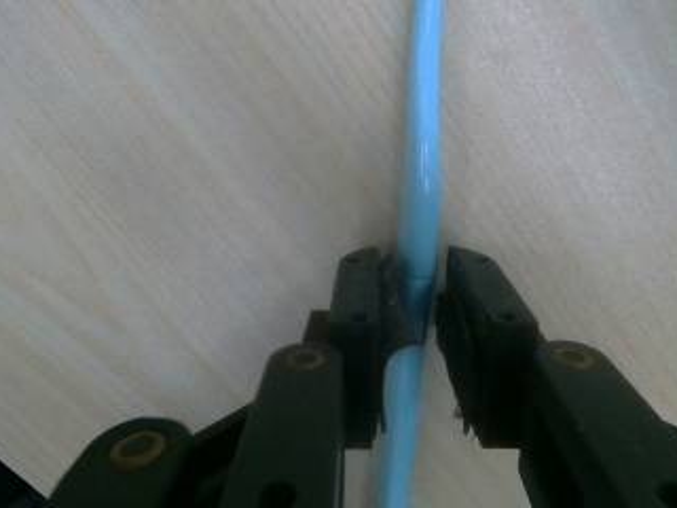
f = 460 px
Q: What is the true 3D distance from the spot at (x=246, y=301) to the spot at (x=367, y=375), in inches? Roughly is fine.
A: 2 in.
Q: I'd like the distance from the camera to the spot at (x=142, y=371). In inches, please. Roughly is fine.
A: 5 in.
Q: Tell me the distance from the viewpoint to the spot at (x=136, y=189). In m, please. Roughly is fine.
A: 0.11 m.
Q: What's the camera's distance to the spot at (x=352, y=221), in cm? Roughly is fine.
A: 11 cm.
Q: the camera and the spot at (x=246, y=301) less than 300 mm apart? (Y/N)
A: Y.
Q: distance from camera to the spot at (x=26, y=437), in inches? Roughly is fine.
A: 6 in.
